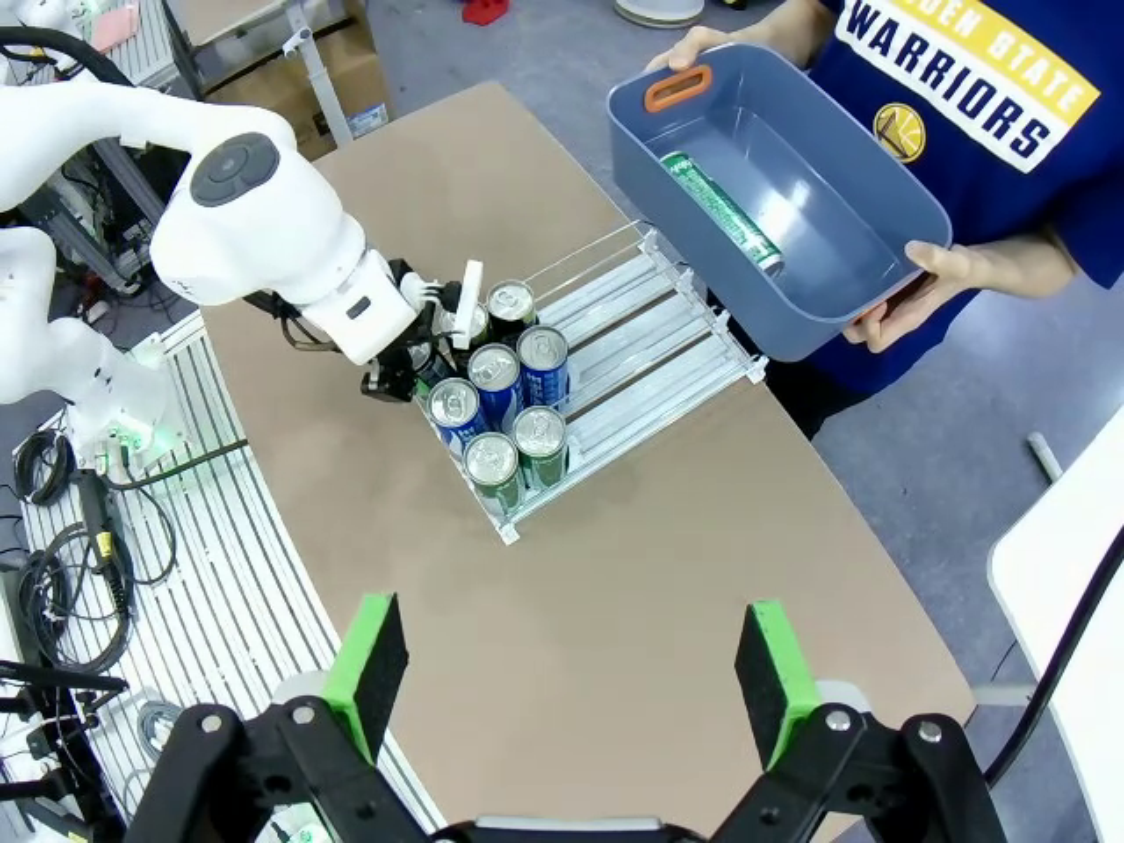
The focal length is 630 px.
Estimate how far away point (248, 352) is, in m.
0.796
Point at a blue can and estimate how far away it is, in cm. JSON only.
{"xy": [494, 367], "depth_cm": 61.8}
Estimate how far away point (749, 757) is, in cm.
61.5
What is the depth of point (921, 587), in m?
1.551
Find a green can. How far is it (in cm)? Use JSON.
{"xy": [489, 455], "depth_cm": 58.9}
